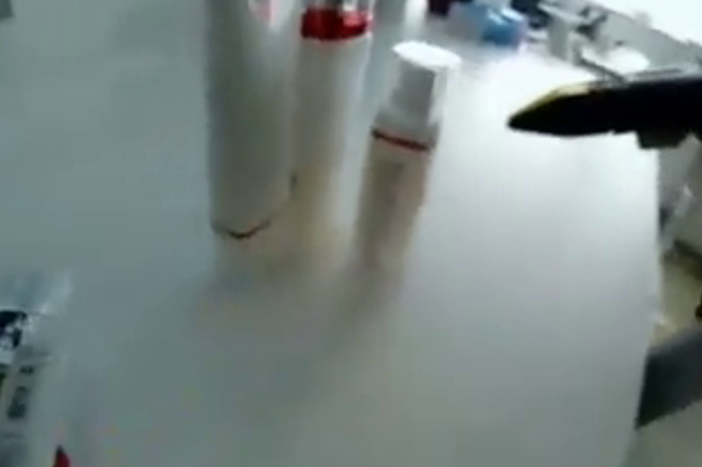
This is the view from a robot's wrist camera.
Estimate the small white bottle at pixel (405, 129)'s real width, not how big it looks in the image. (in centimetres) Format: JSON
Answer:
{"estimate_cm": 2.9}
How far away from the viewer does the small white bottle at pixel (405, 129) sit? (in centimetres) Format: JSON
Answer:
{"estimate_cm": 20.4}
